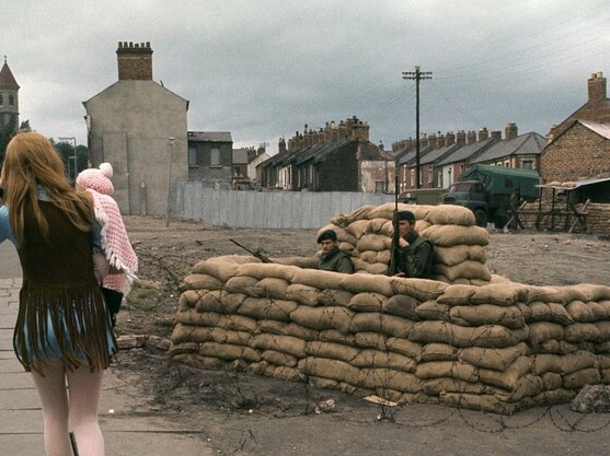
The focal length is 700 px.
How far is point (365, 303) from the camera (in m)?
5.773
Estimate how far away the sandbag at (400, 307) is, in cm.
565.6
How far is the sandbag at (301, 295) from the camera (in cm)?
608.6
